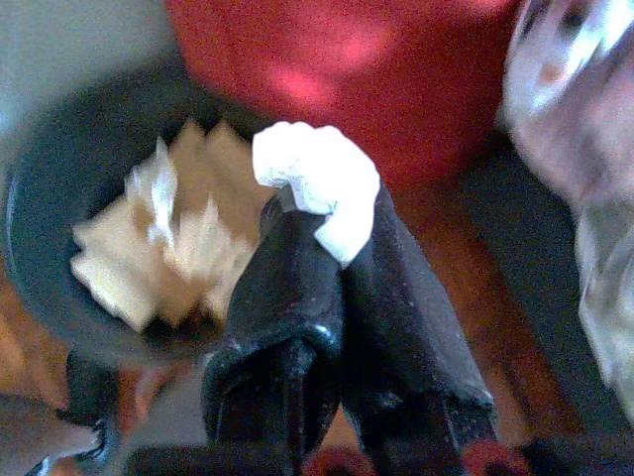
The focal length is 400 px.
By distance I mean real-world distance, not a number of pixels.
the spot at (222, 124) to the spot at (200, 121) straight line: 2.6 cm
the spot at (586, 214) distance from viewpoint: 44.2 cm
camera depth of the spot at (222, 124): 47.1 cm
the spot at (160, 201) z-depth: 47.2 cm
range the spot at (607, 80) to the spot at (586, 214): 21.6 cm
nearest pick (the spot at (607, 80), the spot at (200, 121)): the spot at (607, 80)
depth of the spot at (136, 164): 47.7 cm
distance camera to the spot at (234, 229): 47.9 cm
